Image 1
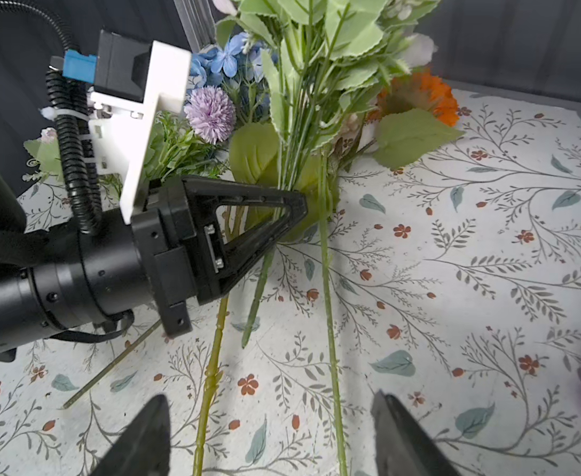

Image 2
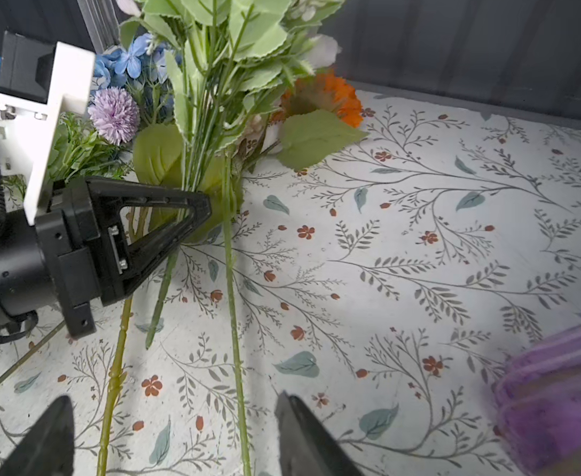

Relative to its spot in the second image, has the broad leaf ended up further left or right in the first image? right
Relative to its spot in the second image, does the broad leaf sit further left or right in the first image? right
